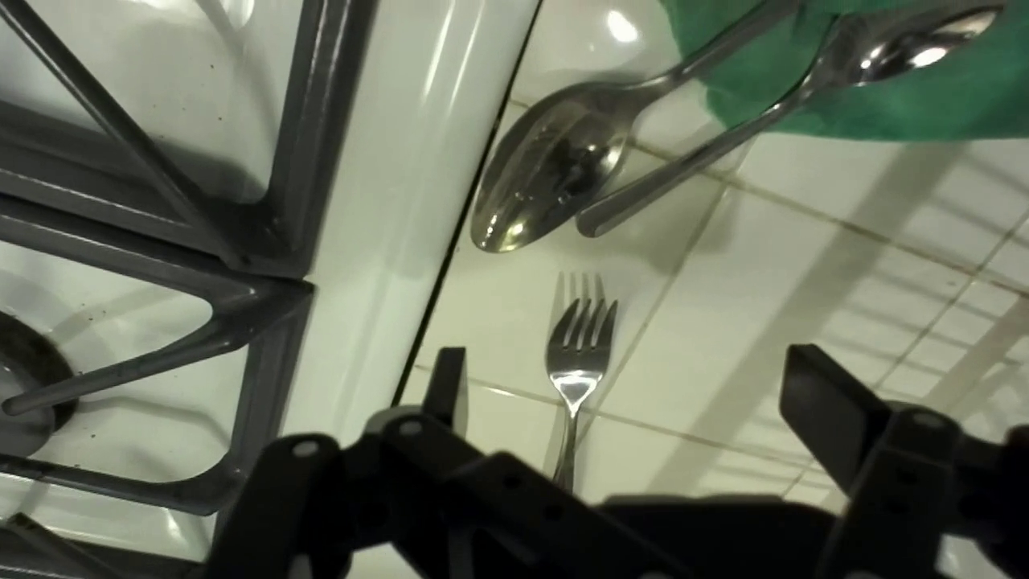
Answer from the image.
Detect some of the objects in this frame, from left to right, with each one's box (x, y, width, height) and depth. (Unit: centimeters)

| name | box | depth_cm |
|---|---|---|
| white gas stove | [0, 0, 537, 561] | 19.2 |
| silver metal spoon | [470, 0, 331, 253] | 17.2 |
| silver metal fork | [546, 298, 71, 194] | 23.1 |
| silver metal spoon | [576, 0, 431, 237] | 16.1 |
| green cloth | [661, 0, 368, 142] | 17.0 |

